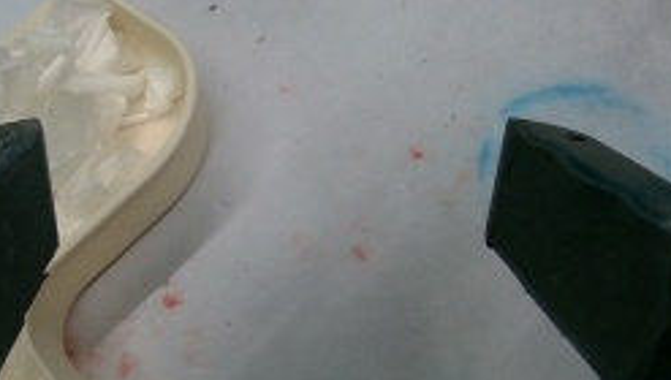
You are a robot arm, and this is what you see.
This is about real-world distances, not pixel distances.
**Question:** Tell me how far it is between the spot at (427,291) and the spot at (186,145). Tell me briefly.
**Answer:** 6.6 cm

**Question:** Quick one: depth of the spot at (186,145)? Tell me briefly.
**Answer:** Roughly 14.2 cm.

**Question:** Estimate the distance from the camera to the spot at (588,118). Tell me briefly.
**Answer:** Maybe 14.9 cm.

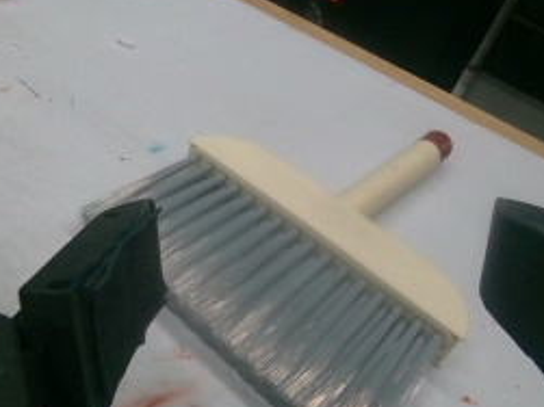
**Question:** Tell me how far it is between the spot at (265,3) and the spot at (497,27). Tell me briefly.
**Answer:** 115.2 cm

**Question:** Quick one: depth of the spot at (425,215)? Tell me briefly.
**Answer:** Roughly 29.2 cm.

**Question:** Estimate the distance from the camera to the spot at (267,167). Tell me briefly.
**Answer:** Maybe 24.5 cm.

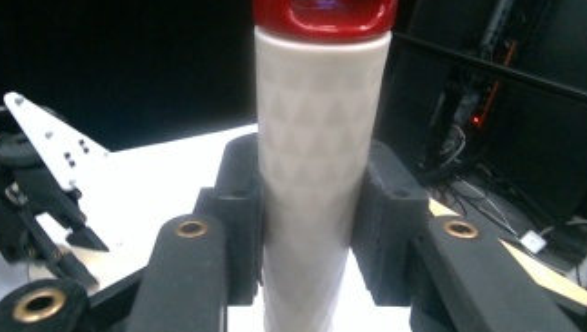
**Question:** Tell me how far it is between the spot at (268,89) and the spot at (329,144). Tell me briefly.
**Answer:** 1.6 cm

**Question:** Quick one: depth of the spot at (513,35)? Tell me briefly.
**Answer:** Roughly 177.1 cm.

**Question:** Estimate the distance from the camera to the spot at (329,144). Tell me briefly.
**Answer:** Maybe 7.8 cm.

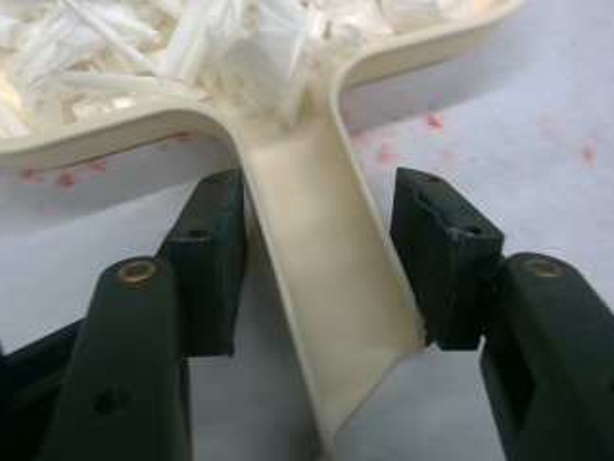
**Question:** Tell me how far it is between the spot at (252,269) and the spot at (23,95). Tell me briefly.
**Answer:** 7.2 cm

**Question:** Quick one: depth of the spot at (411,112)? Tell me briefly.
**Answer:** Roughly 12.2 cm.

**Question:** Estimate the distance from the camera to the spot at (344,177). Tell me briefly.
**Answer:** Maybe 11.3 cm.

